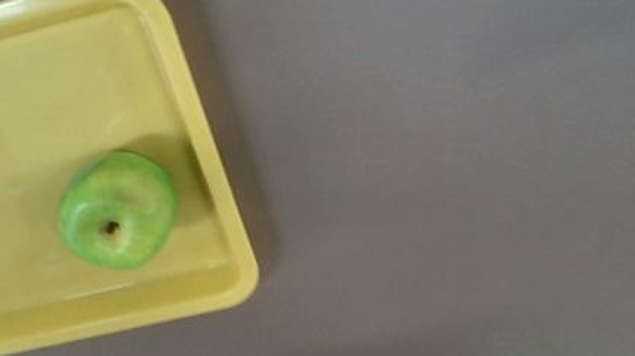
If the camera turned toward the apple and badly overshot, from which edge of the view would the apple leave, right or left?
(A) left
(B) right
-> B
For someone facing the lens head-on, which arm, left or right, could reach the apple without crossing their body?
(A) left
(B) right
-> B
